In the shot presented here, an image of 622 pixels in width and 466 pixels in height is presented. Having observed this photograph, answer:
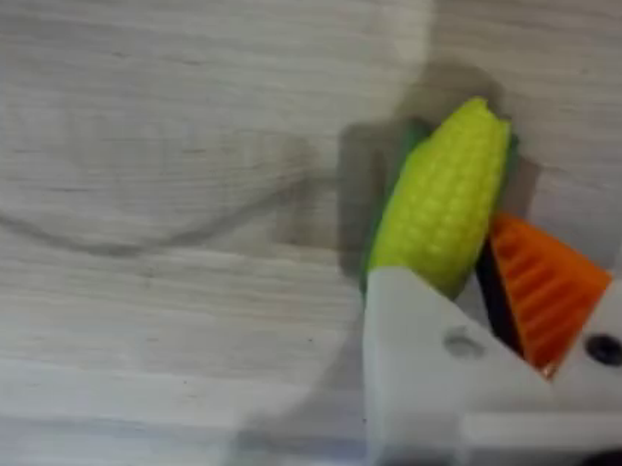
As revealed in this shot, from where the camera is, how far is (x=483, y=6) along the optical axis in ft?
0.50

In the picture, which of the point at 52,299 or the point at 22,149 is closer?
the point at 22,149

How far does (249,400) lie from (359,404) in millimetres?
52

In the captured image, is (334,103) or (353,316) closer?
(334,103)

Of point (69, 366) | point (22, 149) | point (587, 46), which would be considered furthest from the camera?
point (69, 366)

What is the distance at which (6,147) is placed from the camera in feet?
0.61

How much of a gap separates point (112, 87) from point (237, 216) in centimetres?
5.9

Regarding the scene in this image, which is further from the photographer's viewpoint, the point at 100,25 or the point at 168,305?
the point at 168,305

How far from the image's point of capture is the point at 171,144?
0.18m

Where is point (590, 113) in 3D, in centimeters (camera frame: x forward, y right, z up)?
(17.0, 9.1, 3.9)

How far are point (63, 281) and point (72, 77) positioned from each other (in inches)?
3.37

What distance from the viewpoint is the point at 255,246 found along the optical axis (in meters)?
0.20

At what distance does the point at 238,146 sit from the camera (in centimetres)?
18.2

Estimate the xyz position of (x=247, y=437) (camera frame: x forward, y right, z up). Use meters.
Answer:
(0.271, -0.031, -0.102)

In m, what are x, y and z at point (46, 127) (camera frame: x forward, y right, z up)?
(0.182, -0.087, 0.035)

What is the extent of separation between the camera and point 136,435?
0.27 meters

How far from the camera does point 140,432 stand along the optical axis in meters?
0.27

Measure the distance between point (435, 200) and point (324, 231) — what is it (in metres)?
0.05

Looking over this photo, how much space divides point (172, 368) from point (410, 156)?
0.14 metres

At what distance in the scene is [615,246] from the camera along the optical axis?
19.7 centimetres

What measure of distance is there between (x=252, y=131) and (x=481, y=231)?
0.08 metres

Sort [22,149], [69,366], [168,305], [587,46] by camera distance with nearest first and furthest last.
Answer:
[587,46]
[22,149]
[168,305]
[69,366]

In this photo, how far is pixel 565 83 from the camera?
165 millimetres
